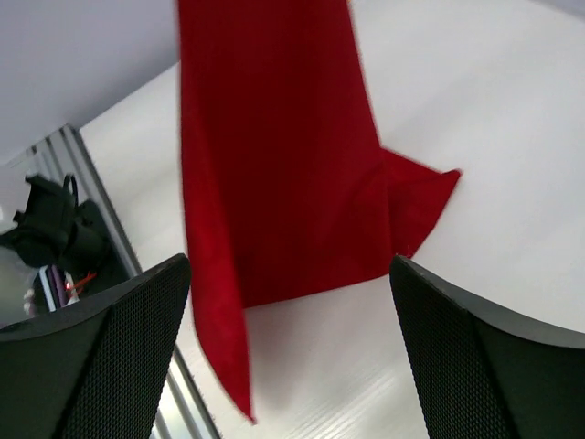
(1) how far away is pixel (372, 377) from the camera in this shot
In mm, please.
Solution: 356 mm
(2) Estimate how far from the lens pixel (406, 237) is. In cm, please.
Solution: 41.0 cm
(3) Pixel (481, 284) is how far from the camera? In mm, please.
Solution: 370 mm
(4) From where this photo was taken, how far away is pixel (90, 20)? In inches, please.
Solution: 23.1 in
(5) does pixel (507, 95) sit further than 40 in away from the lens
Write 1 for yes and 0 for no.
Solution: 0
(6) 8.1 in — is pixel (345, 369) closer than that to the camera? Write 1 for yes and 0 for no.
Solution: 0
